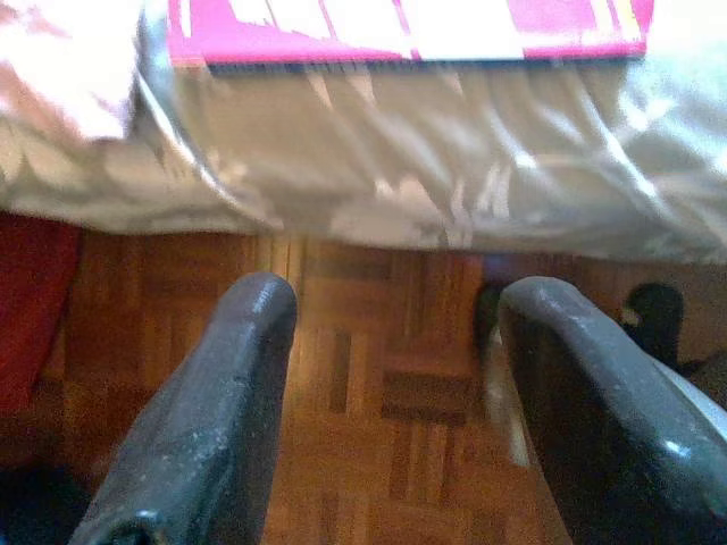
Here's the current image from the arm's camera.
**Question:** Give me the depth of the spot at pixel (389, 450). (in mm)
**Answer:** About 699 millimeters.

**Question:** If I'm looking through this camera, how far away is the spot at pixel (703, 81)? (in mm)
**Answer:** 201 millimeters.

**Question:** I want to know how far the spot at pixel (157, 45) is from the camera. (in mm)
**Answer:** It's roughly 218 millimeters from the lens.

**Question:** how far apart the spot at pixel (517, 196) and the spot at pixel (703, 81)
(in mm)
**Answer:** Straight line: 93 millimeters.

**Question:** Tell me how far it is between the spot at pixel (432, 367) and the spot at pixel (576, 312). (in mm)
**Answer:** The distance is about 618 millimeters.

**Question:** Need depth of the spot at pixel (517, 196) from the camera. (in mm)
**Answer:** 243 millimeters or so.

